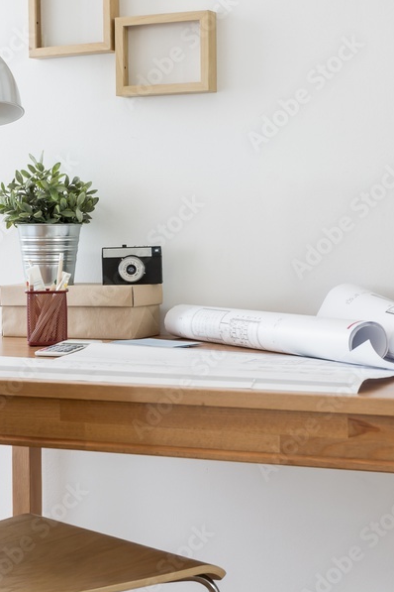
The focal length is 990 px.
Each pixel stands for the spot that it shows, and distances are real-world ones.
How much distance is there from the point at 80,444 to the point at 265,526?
0.70 metres

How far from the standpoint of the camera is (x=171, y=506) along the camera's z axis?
6.70 ft

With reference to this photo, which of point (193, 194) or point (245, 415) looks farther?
point (193, 194)

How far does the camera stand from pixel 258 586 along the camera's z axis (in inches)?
77.6

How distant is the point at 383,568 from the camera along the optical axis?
6.13ft

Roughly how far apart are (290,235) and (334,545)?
60 centimetres

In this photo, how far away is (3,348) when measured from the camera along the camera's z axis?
5.78 feet

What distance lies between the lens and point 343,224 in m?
1.86

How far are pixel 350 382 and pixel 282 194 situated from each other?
738mm

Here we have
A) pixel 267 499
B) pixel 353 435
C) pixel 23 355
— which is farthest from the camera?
pixel 267 499

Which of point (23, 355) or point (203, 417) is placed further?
point (23, 355)

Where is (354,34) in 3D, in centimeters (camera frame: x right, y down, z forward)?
(30, -49, 182)

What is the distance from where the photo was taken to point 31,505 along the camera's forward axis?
6.84 feet

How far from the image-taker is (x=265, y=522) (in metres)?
1.96

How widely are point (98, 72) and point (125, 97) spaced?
9 cm

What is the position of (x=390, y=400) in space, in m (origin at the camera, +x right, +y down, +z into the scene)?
(0.23, 0.12, 1.18)

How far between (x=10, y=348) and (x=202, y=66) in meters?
0.66

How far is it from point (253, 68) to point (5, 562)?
1036mm

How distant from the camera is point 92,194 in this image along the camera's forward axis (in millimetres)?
2090

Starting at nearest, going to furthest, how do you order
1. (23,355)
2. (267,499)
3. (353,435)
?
(353,435), (23,355), (267,499)

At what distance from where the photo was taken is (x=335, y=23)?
184 cm

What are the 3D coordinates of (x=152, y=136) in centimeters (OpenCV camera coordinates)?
(-9, -33, 202)

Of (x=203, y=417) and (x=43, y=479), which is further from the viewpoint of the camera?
(x=43, y=479)
